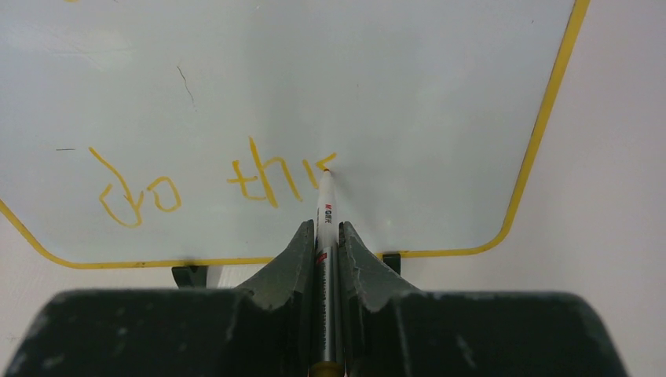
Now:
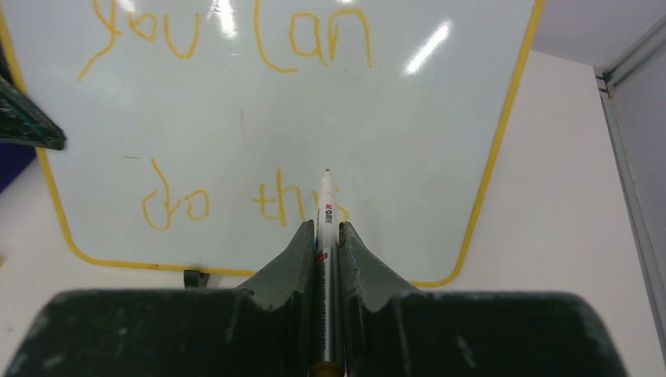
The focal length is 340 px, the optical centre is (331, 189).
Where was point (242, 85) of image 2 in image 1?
[168, 28]
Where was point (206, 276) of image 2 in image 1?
[203, 268]
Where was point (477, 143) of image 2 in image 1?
[532, 63]
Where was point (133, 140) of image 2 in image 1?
[57, 127]
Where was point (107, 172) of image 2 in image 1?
[46, 170]
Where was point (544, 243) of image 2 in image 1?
[617, 177]
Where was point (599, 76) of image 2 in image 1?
out of view
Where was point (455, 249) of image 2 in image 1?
[501, 209]
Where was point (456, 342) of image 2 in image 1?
on the gripper
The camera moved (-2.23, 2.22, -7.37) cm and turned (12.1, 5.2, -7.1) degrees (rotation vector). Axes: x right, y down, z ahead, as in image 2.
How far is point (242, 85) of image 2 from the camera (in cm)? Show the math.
Match in image 1: (168, 28)
Lens distortion: small
Without the rotation = (168, 28) rotated by (-12.1, -5.2, 7.1) degrees = (160, 84)
Shift in x = 160 - 242 = -82 px
Pixels from centre = 160 - 331 = -171 px
Depth = (focal length · move right - pixels from centre · move ahead) / shift = (340 · (-2.23) - (-171) · (-7.37)) / (-82) = (-758.2 - 1260.27) / (-82) = -2018.47 / (-82) = 24.6 cm
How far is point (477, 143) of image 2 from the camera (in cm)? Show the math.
Match in image 1: (532, 63)
Lens distortion: small
Without the rotation = (532, 63) rotated by (-12.1, -5.2, 7.1) degrees = (493, 165)
Shift in y = 165 - 143 = 22 px
Pixels from centre = 165 - 189 = -24 px
Depth = (focal length · move down - pixels from centre · move ahead) / shift = (340 · 2.22 - (-24) · (-7.37)) / 22 = (754.8 - 176.88) / 22 = 577.92 / 22 = 26.3 cm
